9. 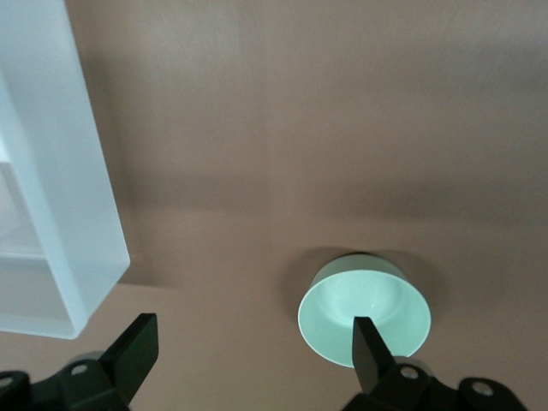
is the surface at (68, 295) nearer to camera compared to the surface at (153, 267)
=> Yes
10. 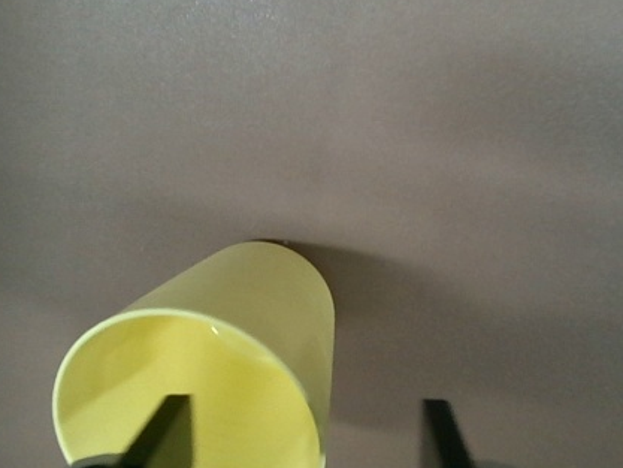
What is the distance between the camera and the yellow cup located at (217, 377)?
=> 22.3 cm
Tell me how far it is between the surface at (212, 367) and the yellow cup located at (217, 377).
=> 0.5 cm
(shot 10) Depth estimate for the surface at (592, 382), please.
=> 21.6 cm
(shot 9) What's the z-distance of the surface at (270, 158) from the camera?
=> 30.2 cm
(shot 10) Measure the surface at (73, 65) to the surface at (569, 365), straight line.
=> 21.7 cm
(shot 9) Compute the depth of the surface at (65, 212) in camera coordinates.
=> 27.8 cm
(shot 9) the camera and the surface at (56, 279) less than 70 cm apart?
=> Yes
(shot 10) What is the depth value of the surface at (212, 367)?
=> 22.5 cm
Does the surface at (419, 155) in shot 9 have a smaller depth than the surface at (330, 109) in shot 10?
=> No
